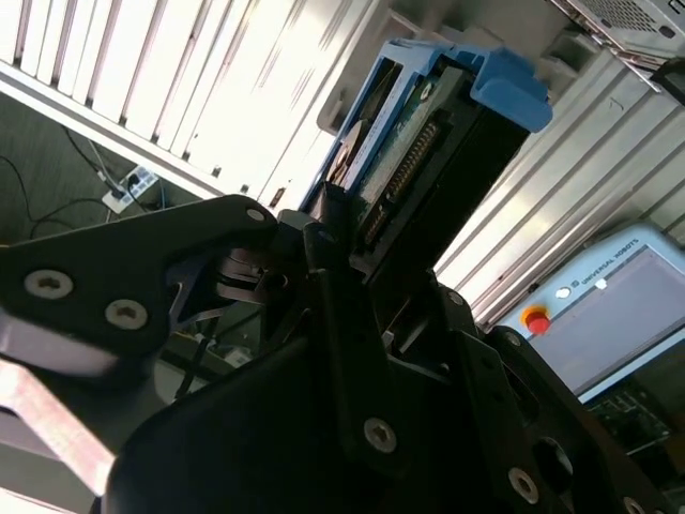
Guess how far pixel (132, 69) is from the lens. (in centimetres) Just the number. 46
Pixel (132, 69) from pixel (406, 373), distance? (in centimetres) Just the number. 50
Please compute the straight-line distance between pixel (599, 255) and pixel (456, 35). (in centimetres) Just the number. 32
